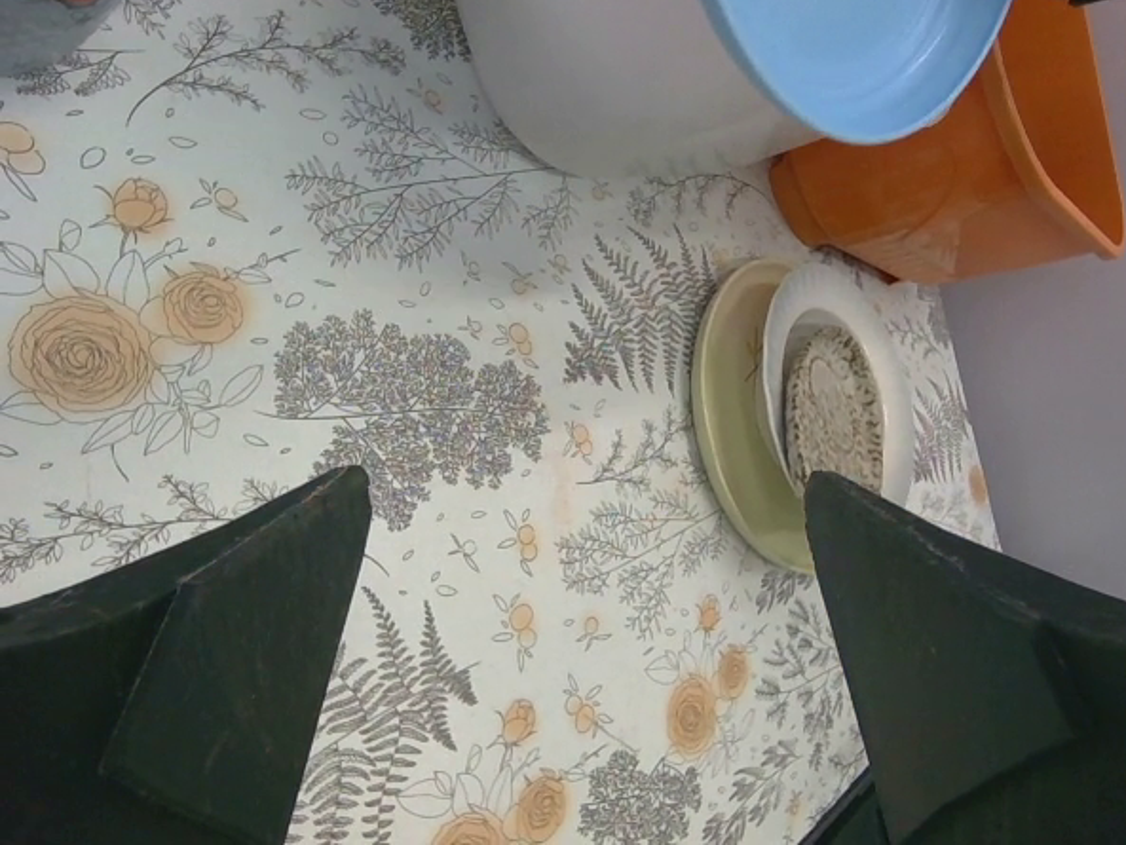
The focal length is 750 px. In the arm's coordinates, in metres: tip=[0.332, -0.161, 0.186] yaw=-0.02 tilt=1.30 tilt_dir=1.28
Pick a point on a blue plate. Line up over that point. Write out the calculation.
Blue plate: pixel (863, 33)
Spot straight below the gripper: (266, 547)
Error right in the picture ≈ 0.129 m
Error up in the picture ≈ 0.191 m
Picture right, in the arm's axes = (cos(yaw), sin(yaw)) = (cos(-0.02), sin(-0.02)) = (1.000, -0.020)
Picture up, in the arm's axes = (-sin(yaw), cos(yaw)) = (0.020, 1.000)
Move = error right * picture right + error up * picture up = 0.129 * (1.000, -0.020) + 0.191 * (0.020, 1.000) = (0.133, 0.188) m
Goal = tip + move = (0.332, -0.161) + (0.133, 0.188) = (0.465, 0.027) m
Distance to move = sqrt(0.133^2 + 0.188^2) = 0.230 m
Lined up before moving (within 0.02 m)? 0.230 >= 0.02, so no
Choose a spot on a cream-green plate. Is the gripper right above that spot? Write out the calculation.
Cream-green plate: pixel (756, 498)
Spot straight below the gripper: (266, 547)
Error right in the picture ≈ 0.281 m
Error up in the picture ≈ 0.052 m
Picture right, in the arm's axes = (cos(yaw), sin(yaw)) = (cos(-0.02), sin(-0.02)) = (1.000, -0.020)
Picture up, in the arm's axes = (-sin(yaw), cos(yaw)) = (0.020, 1.000)
Move = error right * picture right + error up * picture up = 0.281 * (1.000, -0.020) + 0.052 * (0.020, 1.000) = (0.282, 0.046) m
Goal = tip + move = (0.332, -0.161) + (0.282, 0.046) = (0.614, -0.115) m
Distance to move = sqrt(0.282^2 + 0.046^2) = 0.286 m
Lined up (within 0.02 m)? 0.286 >= 0.02, so no
